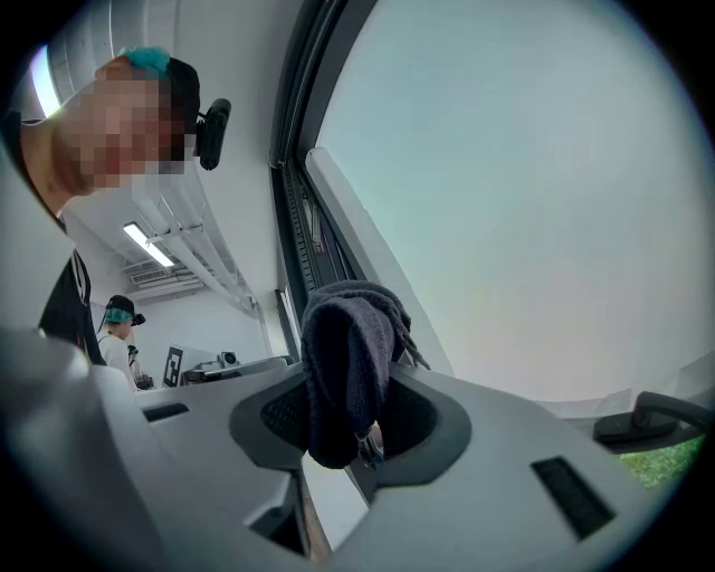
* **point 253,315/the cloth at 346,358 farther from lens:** Point 253,315
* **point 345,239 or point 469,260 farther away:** Point 345,239
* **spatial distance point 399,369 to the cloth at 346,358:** 30 mm
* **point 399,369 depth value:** 86 mm
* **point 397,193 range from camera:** 258 mm
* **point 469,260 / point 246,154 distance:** 672 mm
